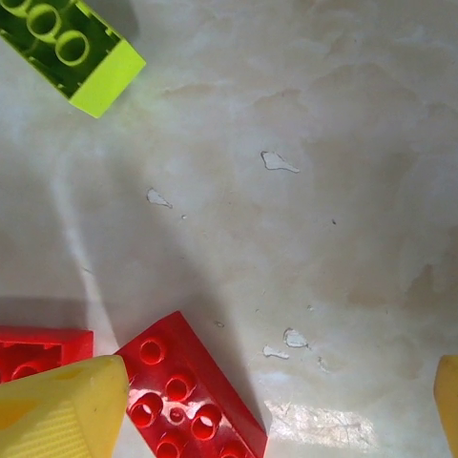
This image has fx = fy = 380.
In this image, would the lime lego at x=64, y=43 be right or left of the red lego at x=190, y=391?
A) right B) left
B
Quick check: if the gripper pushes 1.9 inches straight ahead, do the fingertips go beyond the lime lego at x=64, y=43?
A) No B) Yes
A
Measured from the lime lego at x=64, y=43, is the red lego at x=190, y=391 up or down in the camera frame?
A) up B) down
B
